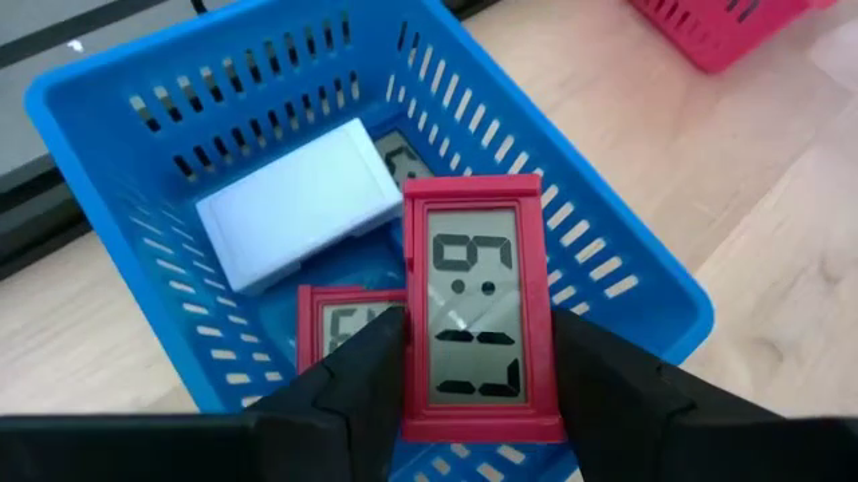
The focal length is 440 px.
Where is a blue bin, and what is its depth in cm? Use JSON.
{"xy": [180, 109], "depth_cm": 12.8}
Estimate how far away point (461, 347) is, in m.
0.094
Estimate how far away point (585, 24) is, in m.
0.221
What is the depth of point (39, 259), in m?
0.145
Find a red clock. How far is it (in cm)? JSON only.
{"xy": [338, 308], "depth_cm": 12.9}
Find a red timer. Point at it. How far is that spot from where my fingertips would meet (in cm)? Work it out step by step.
Where the fingertips would meet: at (472, 321), depth ~ 11.0 cm
Red timer: at (480, 386), depth ~ 9.2 cm
Ahead = object depth - fingertip depth = 9.2 - 11.0 = -1.8 cm
Right of the fingertips ~ 0.0 cm
Down from the fingertips ~ 1.1 cm
Distance = sqrt(ahead**2 + right**2 + down**2) = sqrt((-1.8)**2 + 0.0**2 + 1.1**2) = 2.1 cm
